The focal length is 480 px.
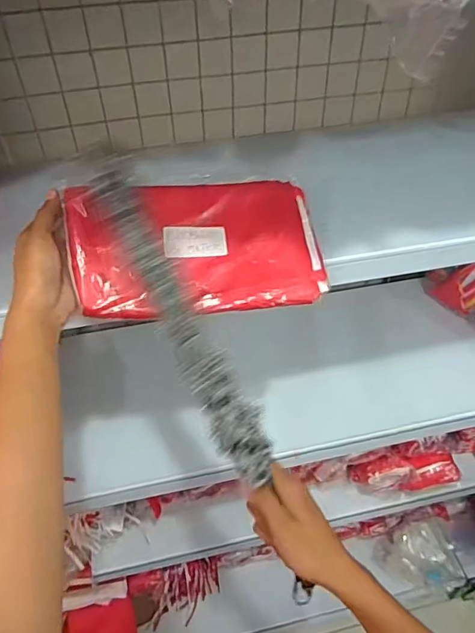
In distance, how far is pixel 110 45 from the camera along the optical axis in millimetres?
657

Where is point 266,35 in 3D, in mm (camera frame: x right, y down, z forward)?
(41, -406, 693)

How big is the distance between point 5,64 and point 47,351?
1.519ft

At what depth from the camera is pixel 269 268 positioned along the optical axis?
0.50 metres

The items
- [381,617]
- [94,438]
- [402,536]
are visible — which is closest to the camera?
[381,617]

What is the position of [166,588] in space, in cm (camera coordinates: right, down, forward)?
(-17.1, 65.9, 115.7)

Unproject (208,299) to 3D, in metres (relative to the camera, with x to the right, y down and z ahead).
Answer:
(-0.028, -0.017, 0.474)

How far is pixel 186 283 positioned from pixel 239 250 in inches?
2.68

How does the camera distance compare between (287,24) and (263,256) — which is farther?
(287,24)

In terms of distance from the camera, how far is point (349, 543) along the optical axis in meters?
1.24

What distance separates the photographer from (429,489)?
100.2 cm

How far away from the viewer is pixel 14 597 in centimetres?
29.6

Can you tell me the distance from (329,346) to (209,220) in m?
0.45

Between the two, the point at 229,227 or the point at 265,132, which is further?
the point at 265,132

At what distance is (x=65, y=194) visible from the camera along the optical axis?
1.490 feet

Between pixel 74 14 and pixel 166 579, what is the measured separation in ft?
3.82

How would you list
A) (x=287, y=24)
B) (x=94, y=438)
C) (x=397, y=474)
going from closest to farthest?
(x=287, y=24), (x=94, y=438), (x=397, y=474)

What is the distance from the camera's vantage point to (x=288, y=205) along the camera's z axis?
0.52 metres

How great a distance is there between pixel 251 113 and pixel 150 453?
1.861 ft

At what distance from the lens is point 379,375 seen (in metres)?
0.87

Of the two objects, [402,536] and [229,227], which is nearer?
[229,227]

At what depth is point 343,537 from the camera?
125.9 centimetres

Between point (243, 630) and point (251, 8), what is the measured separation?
51.73 inches
